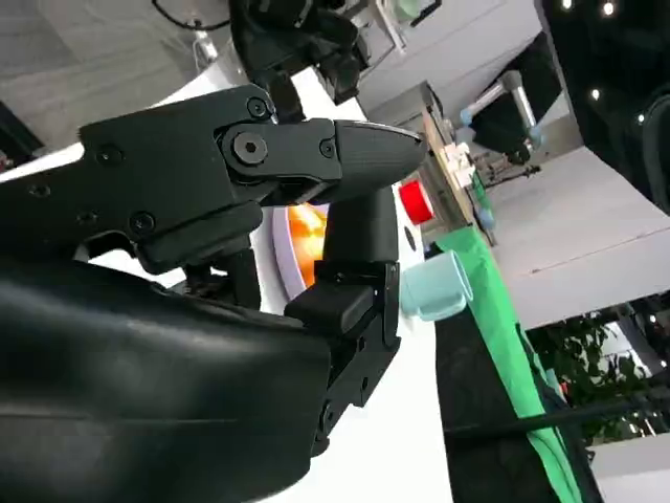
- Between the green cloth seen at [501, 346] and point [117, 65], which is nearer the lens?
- The closer one is the green cloth seen at [501, 346].
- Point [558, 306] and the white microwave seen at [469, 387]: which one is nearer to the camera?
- I'd need a view that shows the white microwave, and this one doesn't.
